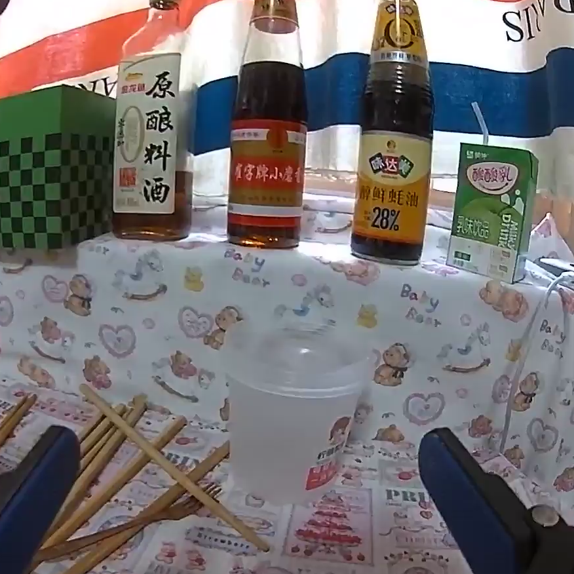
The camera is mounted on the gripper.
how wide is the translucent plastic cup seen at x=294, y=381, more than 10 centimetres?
Nope.

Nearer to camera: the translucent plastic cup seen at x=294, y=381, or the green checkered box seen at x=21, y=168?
The translucent plastic cup is in front.

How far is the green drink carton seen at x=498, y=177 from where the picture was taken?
Roughly 10.2 inches.

